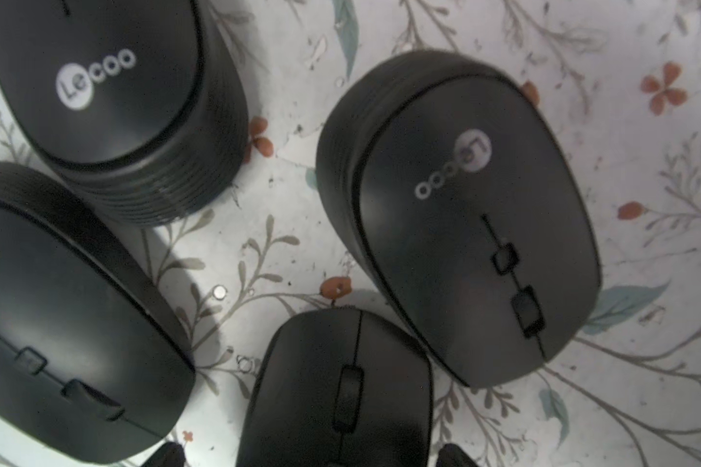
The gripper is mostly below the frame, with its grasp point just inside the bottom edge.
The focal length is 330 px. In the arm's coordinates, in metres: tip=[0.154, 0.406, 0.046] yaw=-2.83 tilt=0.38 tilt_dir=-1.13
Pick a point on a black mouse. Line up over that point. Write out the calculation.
Black mouse: at (335, 439)
Going straight down, the gripper lands at: (312, 465)
Offset right in the image ≈ 0.007 m
Offset up in the image ≈ 0.008 m
Image right, in the arm's axes = (cos(yaw), sin(yaw)) = (cos(-2.83), sin(-2.83)) = (-0.952, -0.307)
Image up, in the arm's axes = (-sin(yaw), cos(yaw)) = (0.307, -0.952)
Move = offset right × image right + offset up × image up = 0.007 × (-0.952, -0.307) + 0.008 × (0.307, -0.952) = (-0.004, -0.010) m
Goal = tip + move = (0.154, 0.406) + (-0.004, -0.010) = (0.150, 0.396) m
Length of the move = √((-0.004)² + (-0.010)²) = 0.011 m
Lined up already (within 0.02 m)? 0.011 < 0.02, so yes
